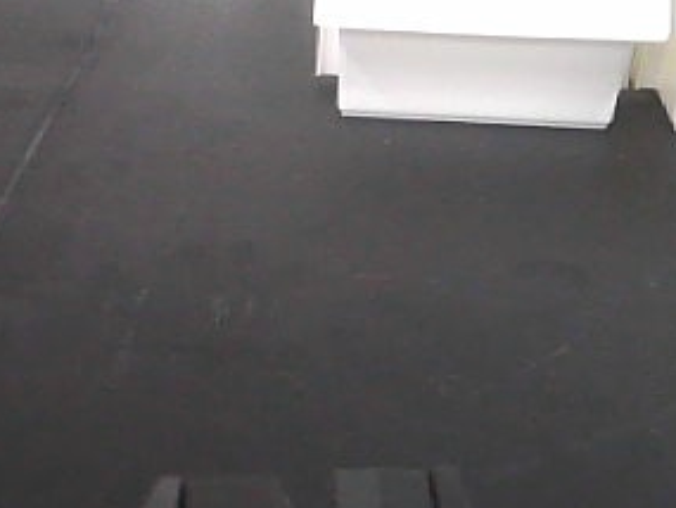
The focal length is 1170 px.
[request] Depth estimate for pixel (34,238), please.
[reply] approximately 45.1 centimetres
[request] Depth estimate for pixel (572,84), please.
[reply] approximately 54.1 centimetres
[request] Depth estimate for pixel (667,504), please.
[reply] approximately 34.4 centimetres
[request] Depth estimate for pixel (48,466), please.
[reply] approximately 34.2 centimetres
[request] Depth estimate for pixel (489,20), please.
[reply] approximately 51.5 centimetres
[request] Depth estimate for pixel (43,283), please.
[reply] approximately 42.4 centimetres
